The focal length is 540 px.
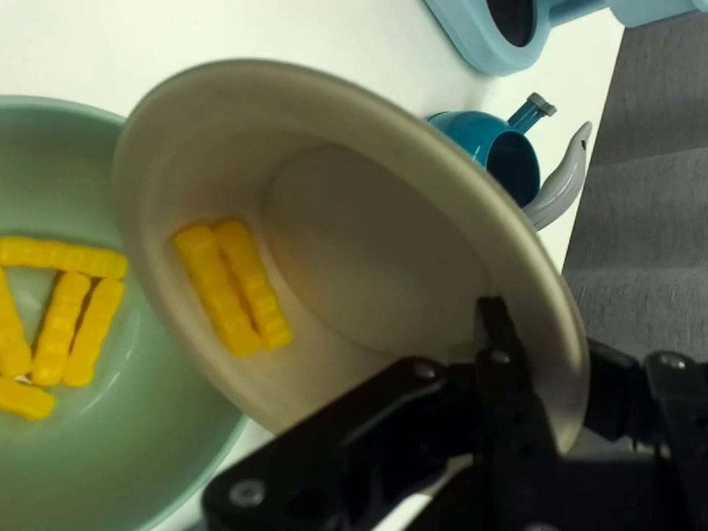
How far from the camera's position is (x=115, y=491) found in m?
0.239

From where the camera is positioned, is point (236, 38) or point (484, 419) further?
point (236, 38)

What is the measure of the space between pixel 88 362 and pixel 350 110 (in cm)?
21.5

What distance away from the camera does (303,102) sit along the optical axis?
12.6 centimetres

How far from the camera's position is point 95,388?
0.928 ft

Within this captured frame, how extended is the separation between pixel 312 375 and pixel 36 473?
0.432 feet

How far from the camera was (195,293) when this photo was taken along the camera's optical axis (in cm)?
20.2

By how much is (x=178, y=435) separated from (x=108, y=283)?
83mm

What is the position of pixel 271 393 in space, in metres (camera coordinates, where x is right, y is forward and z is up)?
(-0.031, 0.209, -0.049)

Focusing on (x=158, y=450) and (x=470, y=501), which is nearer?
(x=470, y=501)

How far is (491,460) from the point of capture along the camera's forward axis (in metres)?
0.084

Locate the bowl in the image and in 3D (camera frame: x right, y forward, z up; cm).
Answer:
(135, 436), at (-10.2, 26.4, -8.0)

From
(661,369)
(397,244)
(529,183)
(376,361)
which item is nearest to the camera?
(661,369)

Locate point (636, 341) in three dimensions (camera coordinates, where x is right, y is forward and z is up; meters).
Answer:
(0.470, 0.862, -0.126)

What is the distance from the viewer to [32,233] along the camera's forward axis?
26.6cm

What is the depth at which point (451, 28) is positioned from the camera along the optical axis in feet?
1.521

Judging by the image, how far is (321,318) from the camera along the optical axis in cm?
21.7

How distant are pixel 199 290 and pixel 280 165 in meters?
0.055
